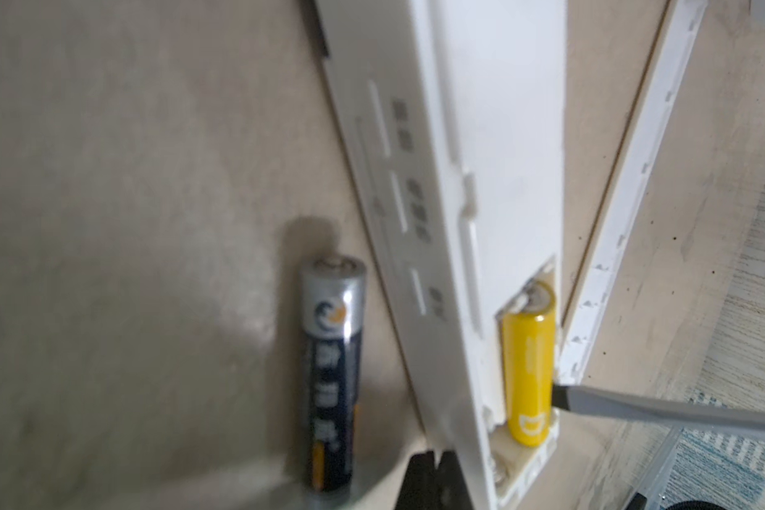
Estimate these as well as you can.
Is the yellow battery @ (528, 324)'s center x pixel coordinate greater than the dark battery @ (330, 275)'s?
A: yes
B: no
A
From the camera's view, can you rule out the dark battery @ (330, 275) being to the right of the yellow battery @ (528, 324)?
A: yes
B: no
A
